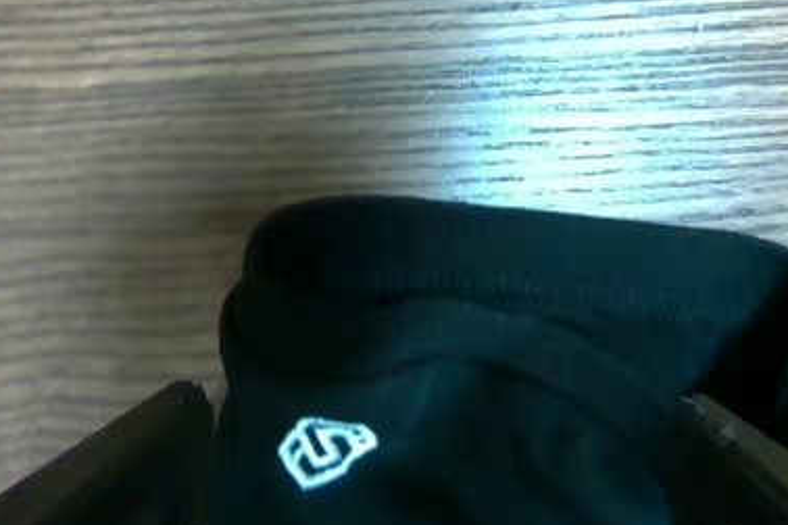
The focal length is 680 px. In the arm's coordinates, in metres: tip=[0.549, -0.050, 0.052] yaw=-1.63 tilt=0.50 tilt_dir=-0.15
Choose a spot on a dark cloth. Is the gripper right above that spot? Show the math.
Dark cloth: pixel (499, 334)
Going straight down, the gripper lands at: (428, 351)
Gap right in the picture ~ 0.015 m
Gap up in the picture ~ 0.003 m
Picture right, in the arm's axes = (cos(yaw), sin(yaw)) = (cos(-1.63), sin(-1.63)) = (-0.059, -0.998)
Picture up, in the arm's axes = (-sin(yaw), cos(yaw)) = (0.998, -0.059)
Move = gap right * picture right + gap up * picture up = 0.015 * (-0.059, -0.998) + 0.003 * (0.998, -0.059) = (0.002, -0.015) m
Target = tip + move = (0.549, -0.050) + (0.002, -0.015) = (0.551, -0.065) m
Distance to move = sqrt(0.002**2 + (-0.015)**2) = 0.015 m
Lined up (within 0.02 m)? 0.015 < 0.02, so yes
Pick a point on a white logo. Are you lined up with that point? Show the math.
White logo: pixel (324, 446)
Going straight down, the gripper lands at: (428, 351)
Gap right in the picture ~ -0.021 m
Gap up in the picture ~ -0.018 m
Picture right, in the arm's axes = (cos(yaw), sin(yaw)) = (cos(-1.63), sin(-1.63)) = (-0.059, -0.998)
Picture up, in the arm's axes = (-sin(yaw), cos(yaw)) = (0.998, -0.059)
Move = gap right * picture right + gap up * picture up = -0.021 * (-0.059, -0.998) + (-0.018) * (0.998, -0.059) = (-0.017, 0.022) m
Target = tip + move = (0.549, -0.050) + (-0.017, 0.022) = (0.532, -0.028) m
Distance to move = sqrt((-0.017)**2 + 0.022**2) = 0.028 m
Lined up (within 0.02 m)? 0.028 >= 0.02, so no
